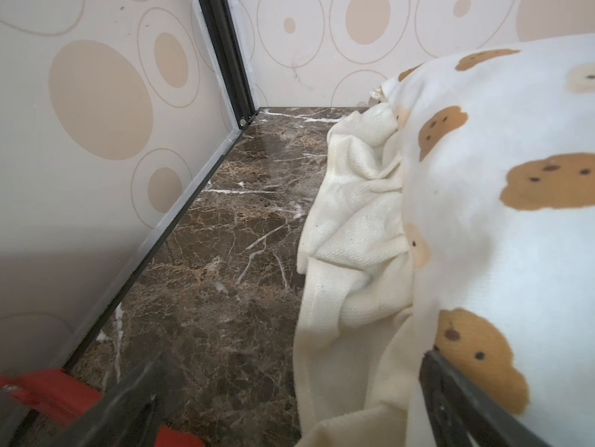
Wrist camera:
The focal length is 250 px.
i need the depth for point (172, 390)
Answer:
About 169 mm
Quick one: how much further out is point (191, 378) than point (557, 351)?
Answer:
About 94 mm
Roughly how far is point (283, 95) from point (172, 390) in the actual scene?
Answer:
About 430 mm
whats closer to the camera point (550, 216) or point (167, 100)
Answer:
Point (550, 216)
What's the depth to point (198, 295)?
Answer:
About 213 mm
